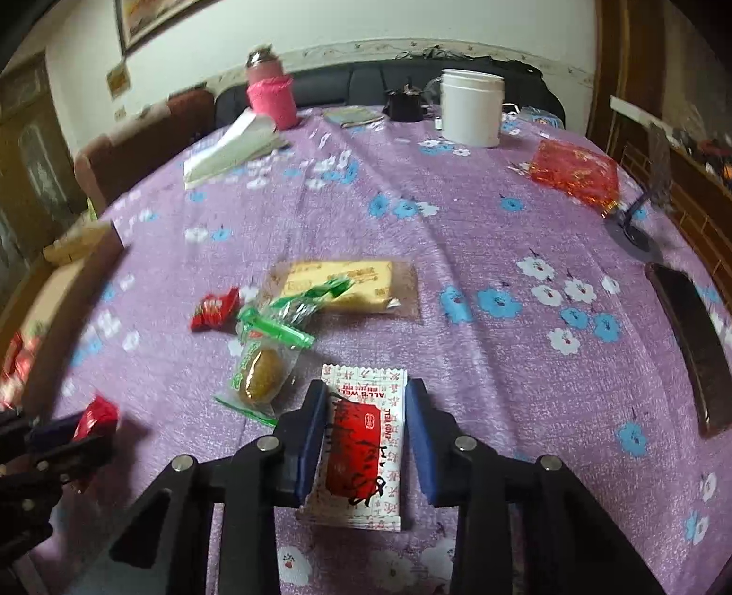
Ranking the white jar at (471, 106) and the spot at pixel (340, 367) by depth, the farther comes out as the white jar at (471, 106).
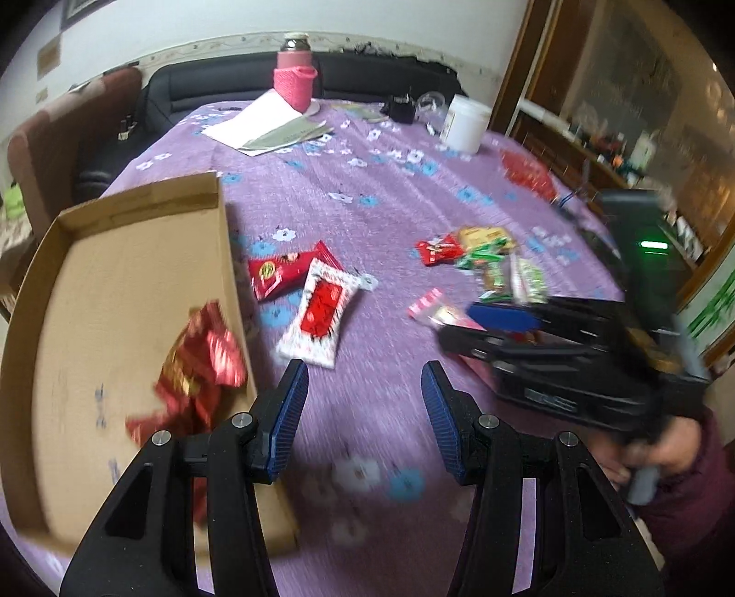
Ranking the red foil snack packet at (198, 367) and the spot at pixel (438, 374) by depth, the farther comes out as the red foil snack packet at (198, 367).
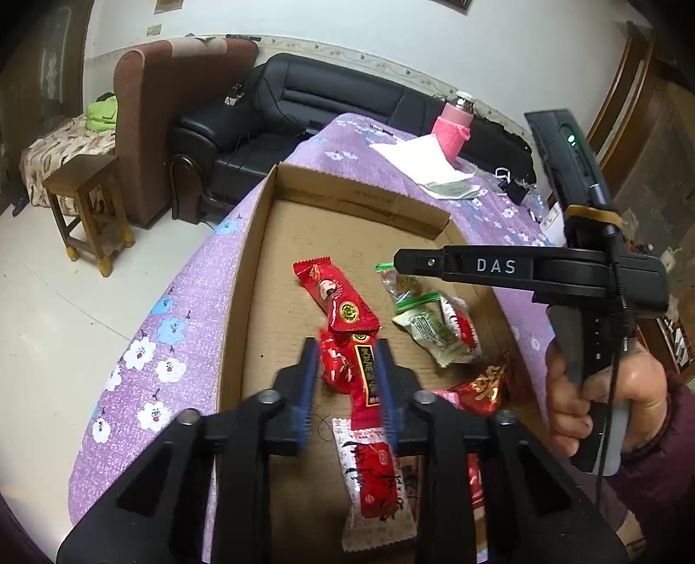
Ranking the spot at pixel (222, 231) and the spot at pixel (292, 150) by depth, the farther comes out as the spot at pixel (292, 150).
